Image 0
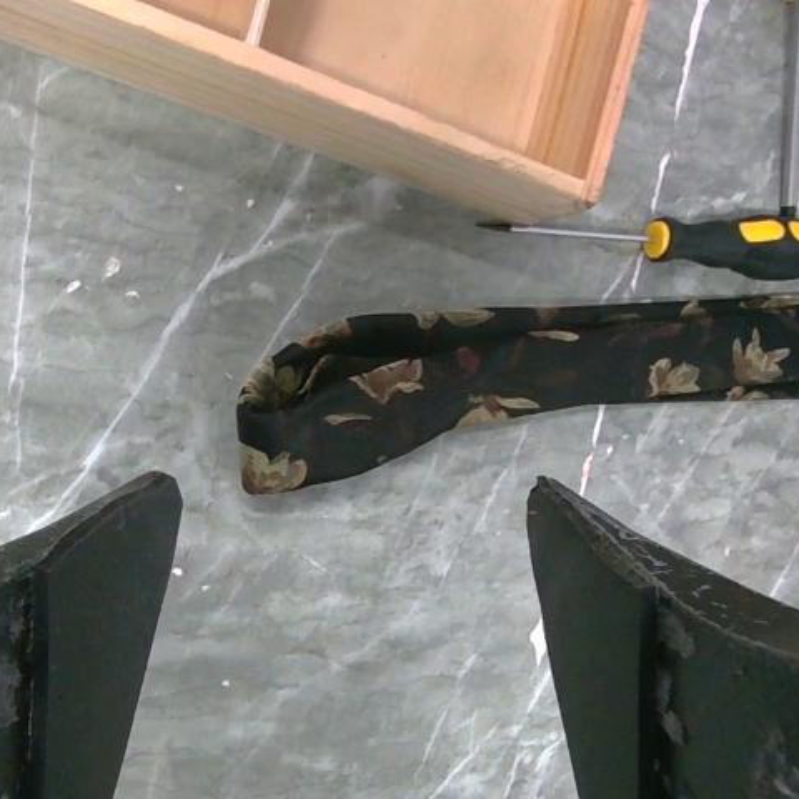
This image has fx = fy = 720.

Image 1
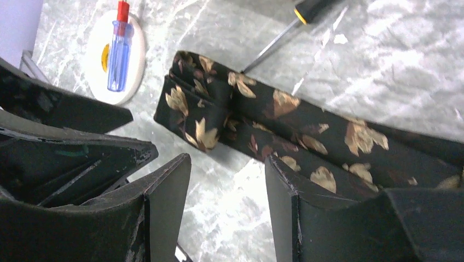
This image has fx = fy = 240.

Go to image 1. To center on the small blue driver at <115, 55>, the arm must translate left.
